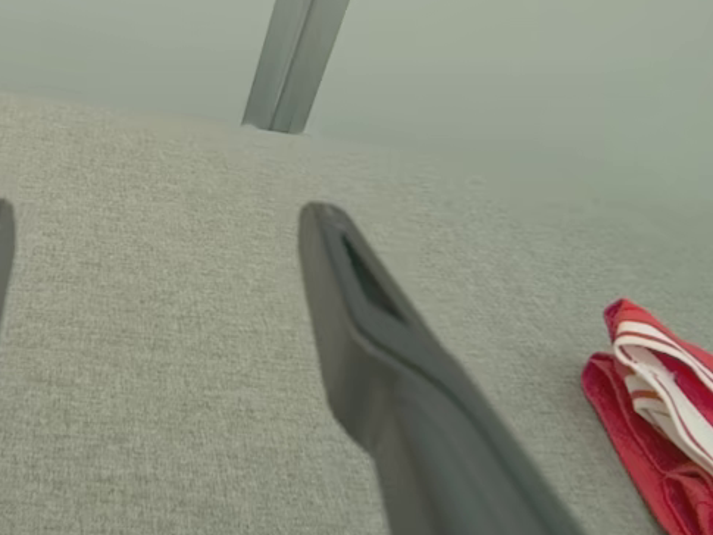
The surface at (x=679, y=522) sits 29.9 centimeters from the camera.
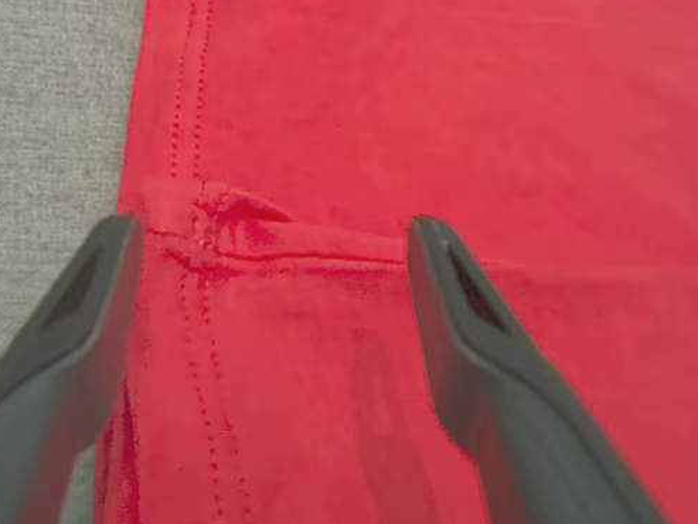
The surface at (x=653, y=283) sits 17.6 centimeters from the camera.
